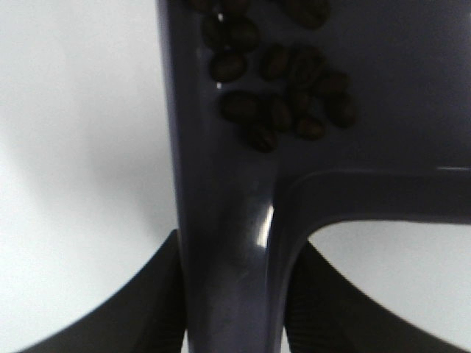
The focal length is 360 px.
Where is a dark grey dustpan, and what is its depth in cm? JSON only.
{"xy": [251, 205], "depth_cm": 12.2}
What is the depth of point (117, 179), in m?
0.13
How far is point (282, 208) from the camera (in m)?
0.12
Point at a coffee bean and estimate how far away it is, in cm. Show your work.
Location: (228, 66)
Endpoints: (210, 66), (247, 66)
Size in the image = 247 - 210 = 37 px
Physical size ≈ 1.1 cm
Depth = focal length · physical size / size in the image = 360 · 1.1 / 37 = 10.7 cm
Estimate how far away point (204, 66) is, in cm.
10.7
